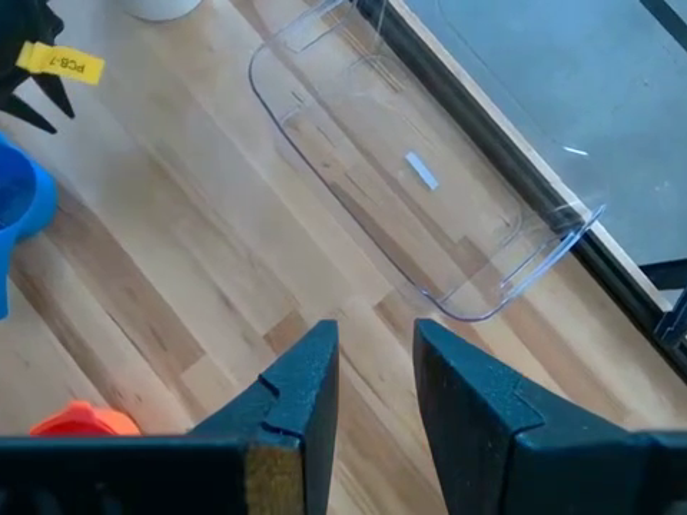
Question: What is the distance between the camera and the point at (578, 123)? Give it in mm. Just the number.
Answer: 1407

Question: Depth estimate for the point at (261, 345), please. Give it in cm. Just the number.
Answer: 40.5

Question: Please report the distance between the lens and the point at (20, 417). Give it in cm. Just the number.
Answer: 37.3

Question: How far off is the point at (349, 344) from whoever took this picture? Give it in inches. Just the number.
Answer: 16.3

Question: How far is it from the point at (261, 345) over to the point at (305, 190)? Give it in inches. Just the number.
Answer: 5.7

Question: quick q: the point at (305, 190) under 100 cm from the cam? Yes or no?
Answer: Yes.

